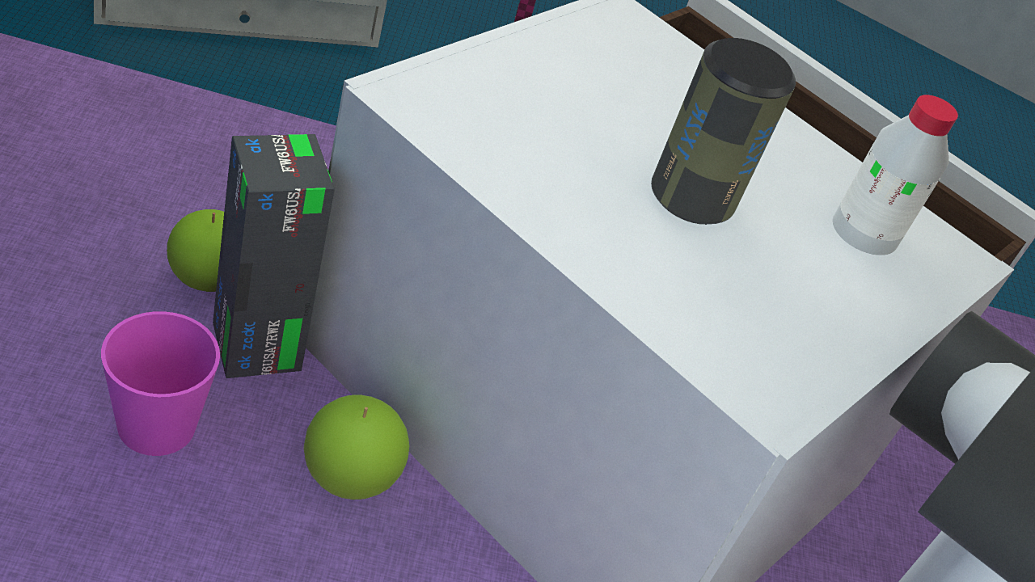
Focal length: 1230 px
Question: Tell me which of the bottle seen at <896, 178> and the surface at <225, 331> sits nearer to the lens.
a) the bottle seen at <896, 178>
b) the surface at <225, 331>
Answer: a)

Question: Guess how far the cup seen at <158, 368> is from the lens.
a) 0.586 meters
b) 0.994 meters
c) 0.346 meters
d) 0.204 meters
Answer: b)

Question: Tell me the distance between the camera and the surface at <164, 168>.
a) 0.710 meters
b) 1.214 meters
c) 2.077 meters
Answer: b)

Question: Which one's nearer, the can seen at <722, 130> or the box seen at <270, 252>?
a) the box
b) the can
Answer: b)

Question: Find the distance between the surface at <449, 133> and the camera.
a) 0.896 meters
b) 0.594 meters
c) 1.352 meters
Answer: a)

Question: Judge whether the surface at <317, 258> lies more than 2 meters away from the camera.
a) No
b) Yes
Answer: a)

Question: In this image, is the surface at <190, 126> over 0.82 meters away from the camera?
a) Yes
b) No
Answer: a)

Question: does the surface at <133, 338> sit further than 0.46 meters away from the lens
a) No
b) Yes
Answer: b)

